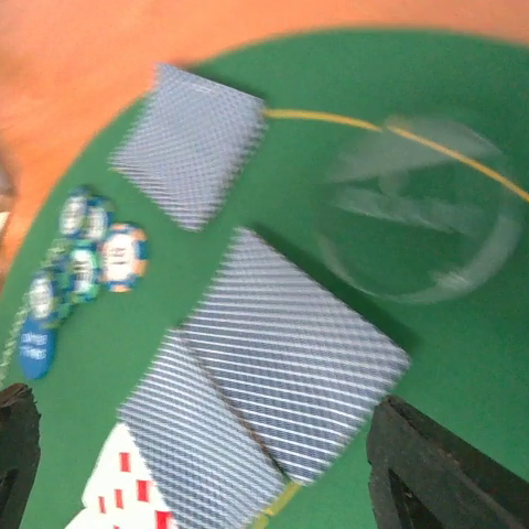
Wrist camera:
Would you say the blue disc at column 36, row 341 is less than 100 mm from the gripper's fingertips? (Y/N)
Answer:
N
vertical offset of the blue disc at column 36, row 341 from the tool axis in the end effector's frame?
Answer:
down by 113 mm
